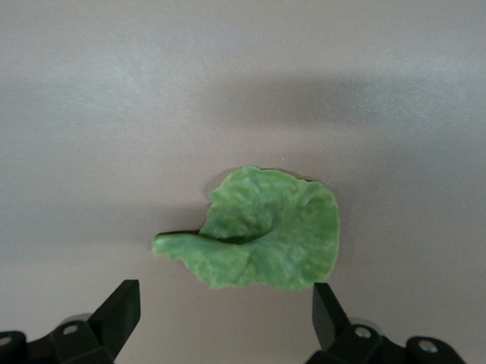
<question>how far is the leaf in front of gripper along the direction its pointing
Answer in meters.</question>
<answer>0.075 metres</answer>
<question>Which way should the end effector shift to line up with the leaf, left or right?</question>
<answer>right</answer>
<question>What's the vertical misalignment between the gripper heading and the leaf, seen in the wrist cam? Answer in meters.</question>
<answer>0.018 metres up</answer>
